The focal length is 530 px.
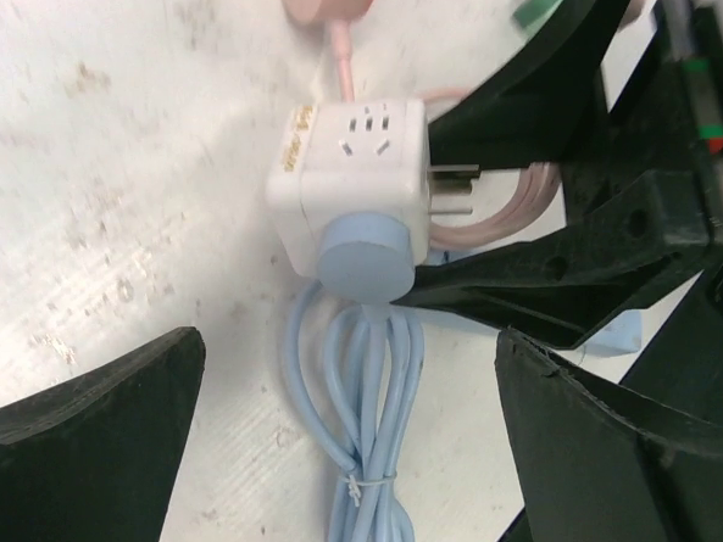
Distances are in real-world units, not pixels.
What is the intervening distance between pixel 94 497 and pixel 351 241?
0.368 ft

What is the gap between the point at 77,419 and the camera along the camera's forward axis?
87 mm

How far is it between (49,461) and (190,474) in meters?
0.202

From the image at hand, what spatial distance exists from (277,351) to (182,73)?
6.12 inches

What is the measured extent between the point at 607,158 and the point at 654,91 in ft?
0.119

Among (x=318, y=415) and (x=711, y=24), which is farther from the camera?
(x=318, y=415)

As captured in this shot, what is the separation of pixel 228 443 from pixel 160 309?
77 mm

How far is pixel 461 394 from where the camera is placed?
1.062ft

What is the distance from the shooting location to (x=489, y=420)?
32.9 centimetres

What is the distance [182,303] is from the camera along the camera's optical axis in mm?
269

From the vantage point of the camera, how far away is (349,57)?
0.969ft

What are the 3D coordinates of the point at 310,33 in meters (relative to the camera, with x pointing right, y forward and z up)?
(-0.030, 0.308, 0.138)

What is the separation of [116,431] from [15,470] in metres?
0.028

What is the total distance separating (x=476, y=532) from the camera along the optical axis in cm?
31.9

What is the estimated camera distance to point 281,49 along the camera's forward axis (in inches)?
11.81

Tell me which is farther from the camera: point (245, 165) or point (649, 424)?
point (245, 165)

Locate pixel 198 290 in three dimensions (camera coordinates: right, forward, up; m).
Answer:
(-0.084, 0.272, -0.010)

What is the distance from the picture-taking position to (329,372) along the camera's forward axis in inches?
10.78

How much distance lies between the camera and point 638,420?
0.081 meters

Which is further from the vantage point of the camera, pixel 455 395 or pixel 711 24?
pixel 455 395

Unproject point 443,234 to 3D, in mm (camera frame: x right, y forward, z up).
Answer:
(41, 266, 18)

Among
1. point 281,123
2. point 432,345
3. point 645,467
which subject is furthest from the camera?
point 432,345

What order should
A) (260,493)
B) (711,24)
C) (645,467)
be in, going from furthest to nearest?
(260,493), (711,24), (645,467)
